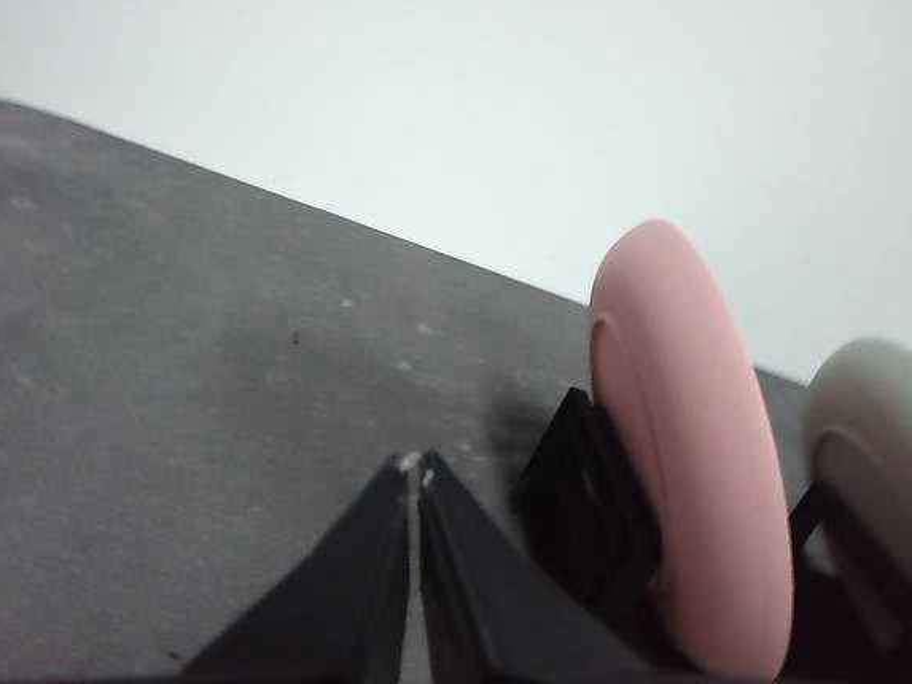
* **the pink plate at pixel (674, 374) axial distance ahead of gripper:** 13.4 centimetres
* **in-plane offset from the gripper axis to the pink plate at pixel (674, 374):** right: 9.4 centimetres; down: 4.6 centimetres
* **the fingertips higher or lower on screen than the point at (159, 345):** lower
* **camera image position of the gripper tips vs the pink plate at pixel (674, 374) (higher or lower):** lower
